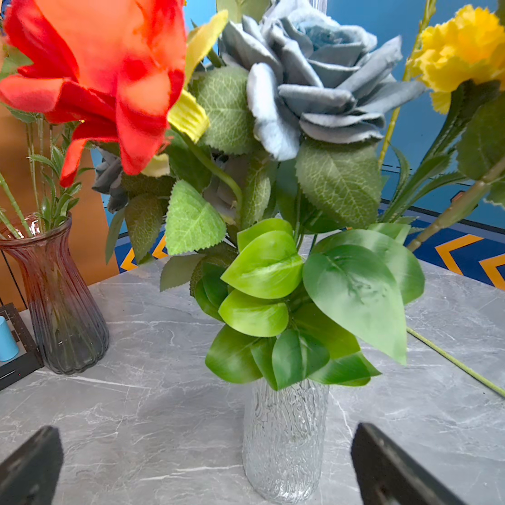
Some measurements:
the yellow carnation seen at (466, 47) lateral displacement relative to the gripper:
111 millimeters to the right
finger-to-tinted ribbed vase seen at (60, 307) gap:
391 millimeters
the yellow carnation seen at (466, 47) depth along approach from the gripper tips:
95 millimeters
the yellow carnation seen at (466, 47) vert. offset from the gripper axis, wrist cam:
108 millimeters up
